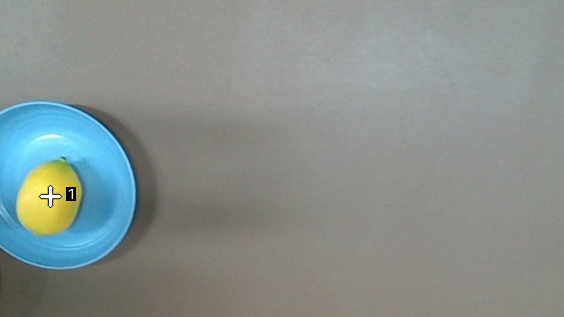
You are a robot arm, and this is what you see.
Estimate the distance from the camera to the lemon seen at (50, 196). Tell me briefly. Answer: Roughly 518 millimeters.
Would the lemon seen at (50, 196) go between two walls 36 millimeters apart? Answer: No.
